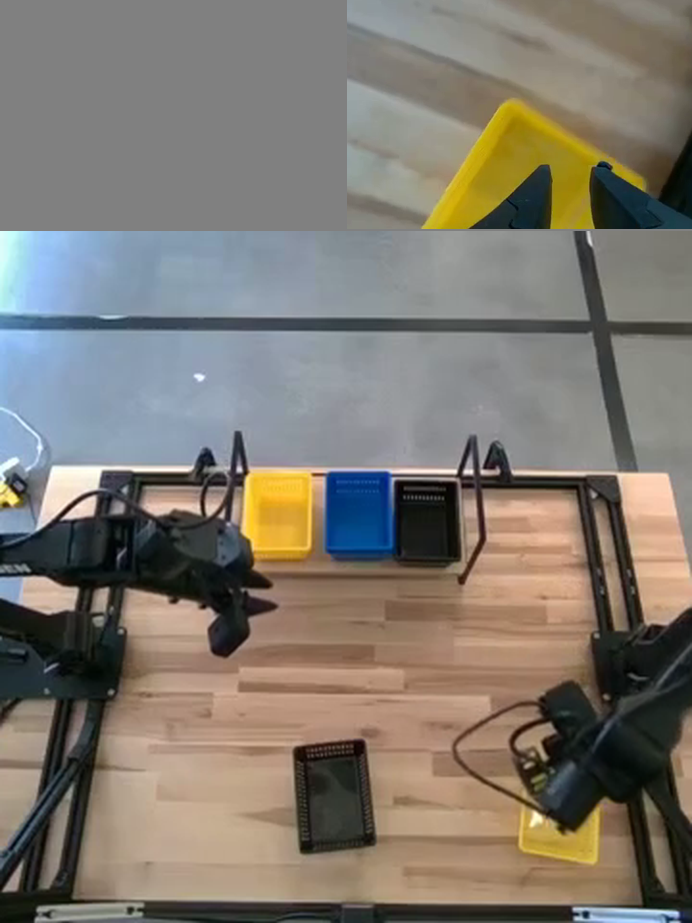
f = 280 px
Operator: how much left or right till im lined up with the loose yellow basket at <516, 170>
Robot: The TCP must translate sideways to align with the loose yellow basket at <516, 170>, by 3.8 centimetres left.
Operator: how far is the loose yellow basket at <516, 170> in front of gripper along the direction its pointing
Robot: Only counting the approach direction, the loose yellow basket at <516, 170> is forward of the fingertip plane by 12.1 centimetres.
